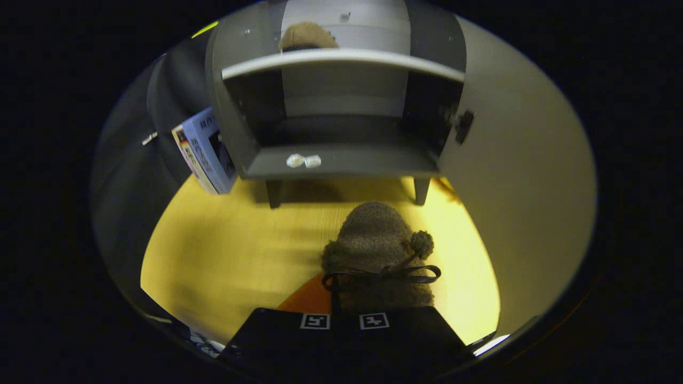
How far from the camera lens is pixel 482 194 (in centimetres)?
17.0

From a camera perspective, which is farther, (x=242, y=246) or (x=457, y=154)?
(x=242, y=246)

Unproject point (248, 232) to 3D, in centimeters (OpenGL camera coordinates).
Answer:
(-19.9, -8.0, -31.6)

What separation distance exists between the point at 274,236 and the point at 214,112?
0.902ft

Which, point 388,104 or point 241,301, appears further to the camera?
point 388,104

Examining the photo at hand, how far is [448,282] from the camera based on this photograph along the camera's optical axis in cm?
24.5

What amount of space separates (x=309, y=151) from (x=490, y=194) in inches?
11.59

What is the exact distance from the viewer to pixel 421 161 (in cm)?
28.7

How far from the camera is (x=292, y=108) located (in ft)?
1.410

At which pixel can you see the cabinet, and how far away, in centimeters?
(341, 165), 27.6 centimeters

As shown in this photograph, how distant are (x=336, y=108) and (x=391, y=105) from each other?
16.3cm

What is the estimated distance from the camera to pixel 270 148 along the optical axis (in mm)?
313

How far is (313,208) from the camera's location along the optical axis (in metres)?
0.368

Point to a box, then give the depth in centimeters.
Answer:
(205, 152), 29.2 centimeters

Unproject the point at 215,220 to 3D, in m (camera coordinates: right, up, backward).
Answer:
(-0.311, -0.057, -0.331)

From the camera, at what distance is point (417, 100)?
1.058ft

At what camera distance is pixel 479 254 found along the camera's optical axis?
279 millimetres

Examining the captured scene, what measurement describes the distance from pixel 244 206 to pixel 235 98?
0.906 feet
